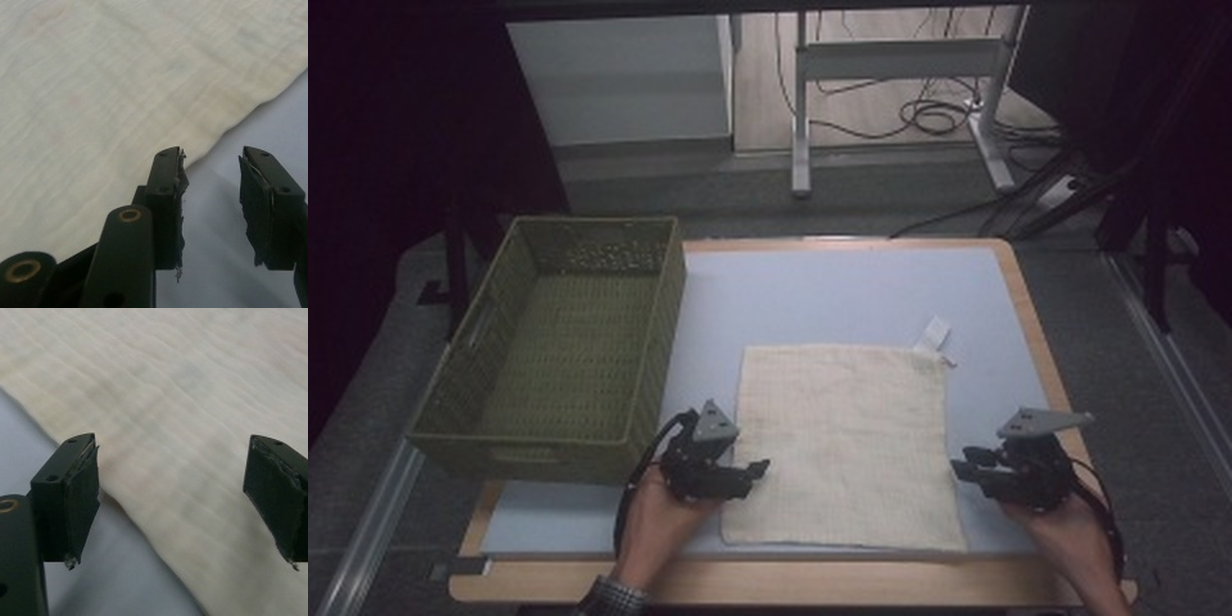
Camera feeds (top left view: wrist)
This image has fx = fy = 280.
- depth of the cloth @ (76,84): 0.183 metres
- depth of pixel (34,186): 0.152 metres
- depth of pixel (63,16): 0.216 metres
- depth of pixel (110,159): 0.150 metres
